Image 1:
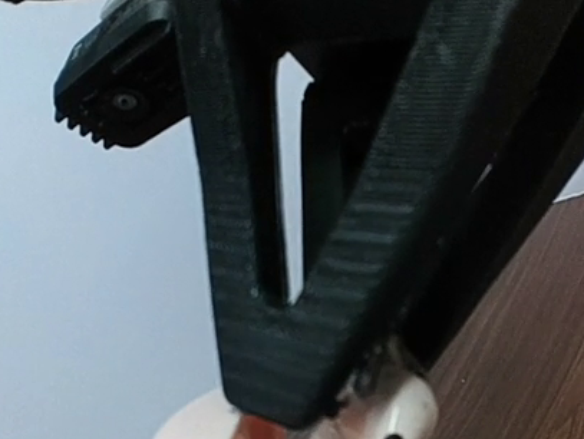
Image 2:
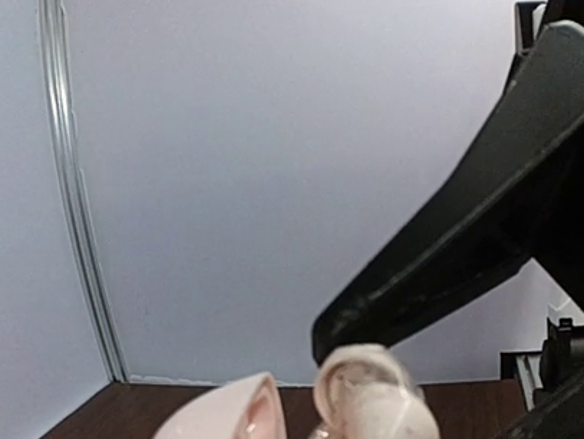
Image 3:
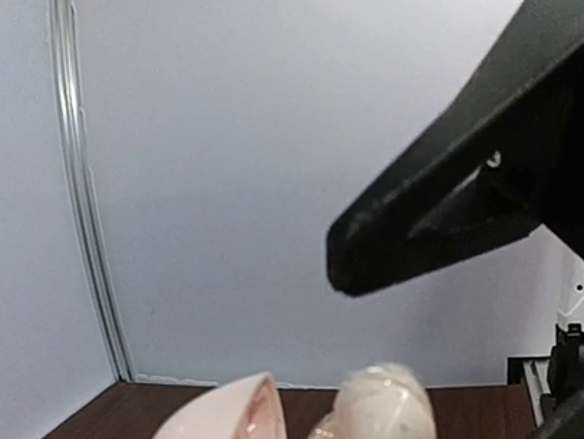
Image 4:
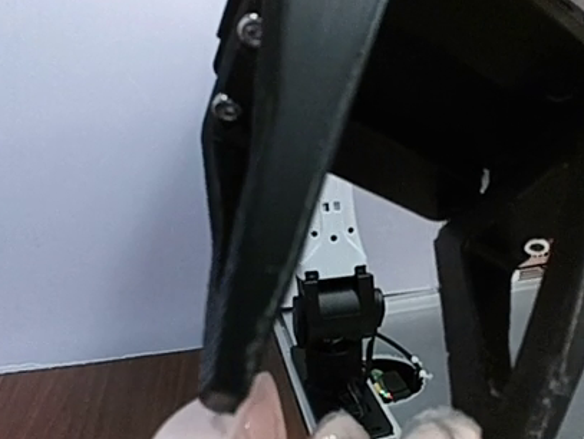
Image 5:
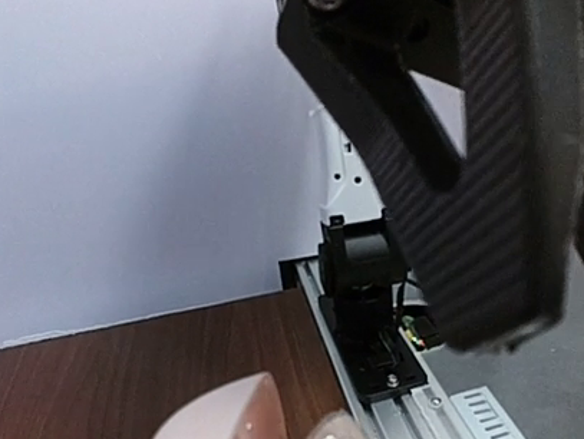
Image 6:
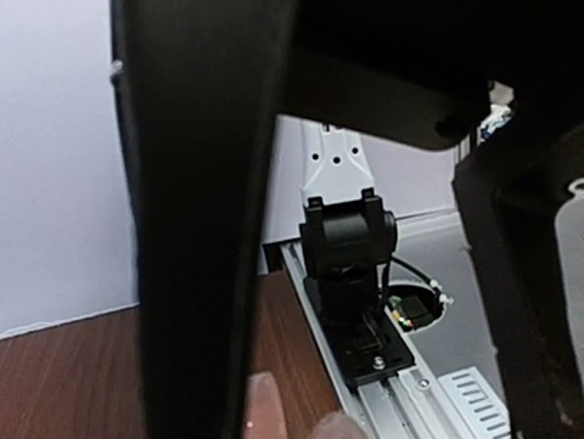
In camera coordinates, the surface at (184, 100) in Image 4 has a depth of 0.610 metres.
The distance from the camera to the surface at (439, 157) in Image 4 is 0.118 metres.
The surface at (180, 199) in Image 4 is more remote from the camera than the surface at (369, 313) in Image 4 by 0.188 metres.
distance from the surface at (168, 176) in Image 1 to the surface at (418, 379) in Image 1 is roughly 0.652 metres
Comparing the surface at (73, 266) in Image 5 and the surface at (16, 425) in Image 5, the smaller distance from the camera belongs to the surface at (16, 425) in Image 5.
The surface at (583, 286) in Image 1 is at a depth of 0.418 metres.
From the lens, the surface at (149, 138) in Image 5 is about 0.604 metres away.
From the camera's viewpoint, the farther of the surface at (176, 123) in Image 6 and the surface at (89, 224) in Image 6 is the surface at (89, 224) in Image 6.
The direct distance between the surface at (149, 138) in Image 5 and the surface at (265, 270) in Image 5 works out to 0.244 metres.
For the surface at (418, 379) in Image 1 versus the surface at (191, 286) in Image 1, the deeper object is the surface at (191, 286) in Image 1.
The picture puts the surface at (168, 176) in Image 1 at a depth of 0.683 metres.
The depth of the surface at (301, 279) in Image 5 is 0.663 metres.
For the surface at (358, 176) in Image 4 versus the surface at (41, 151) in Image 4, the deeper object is the surface at (41, 151) in Image 4.
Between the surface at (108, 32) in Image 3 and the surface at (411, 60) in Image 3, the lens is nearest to the surface at (411, 60) in Image 3.
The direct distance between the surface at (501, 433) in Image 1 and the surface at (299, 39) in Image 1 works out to 0.357 metres.
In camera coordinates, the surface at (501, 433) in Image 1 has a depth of 0.326 metres.
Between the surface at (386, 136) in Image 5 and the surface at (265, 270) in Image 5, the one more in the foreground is the surface at (386, 136) in Image 5.
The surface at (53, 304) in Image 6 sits 0.644 metres from the camera.
